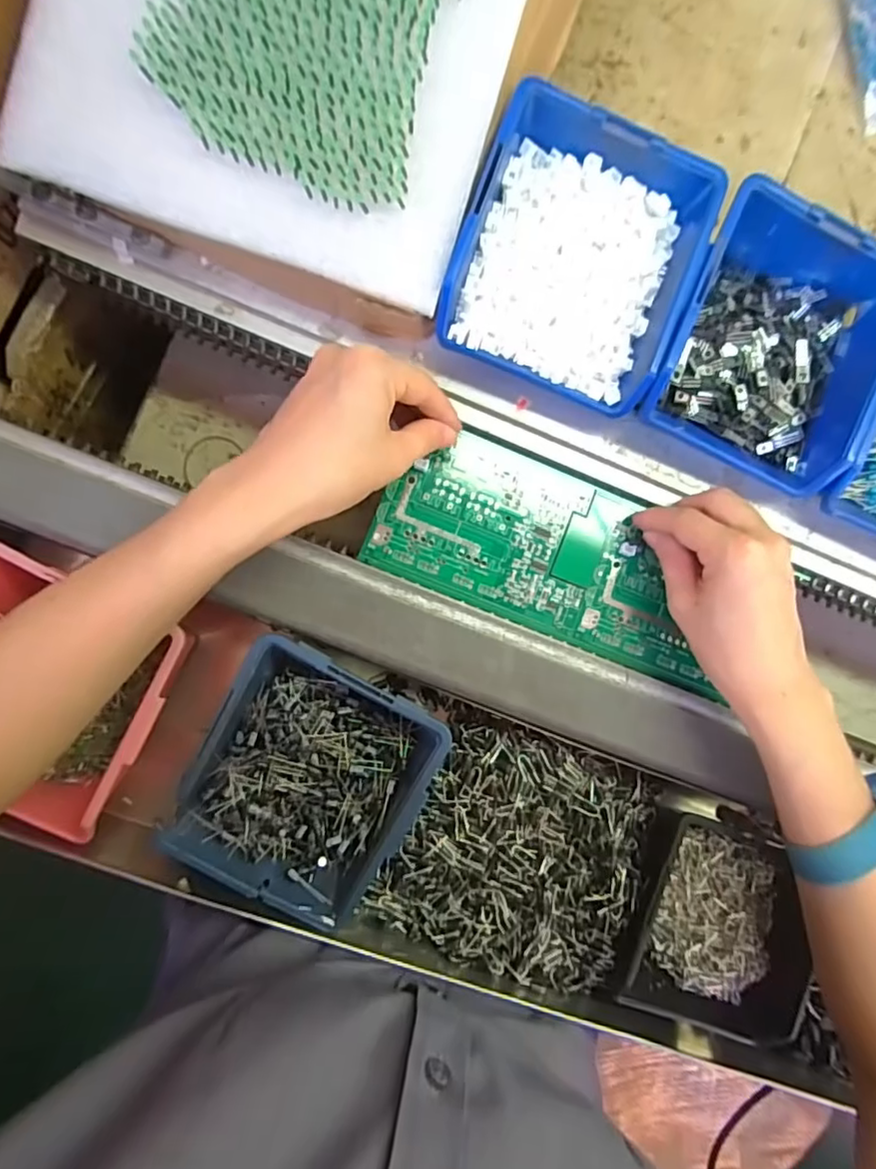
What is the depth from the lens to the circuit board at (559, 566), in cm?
35.0
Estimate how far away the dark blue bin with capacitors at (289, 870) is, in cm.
33.1
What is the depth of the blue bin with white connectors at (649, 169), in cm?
31.4
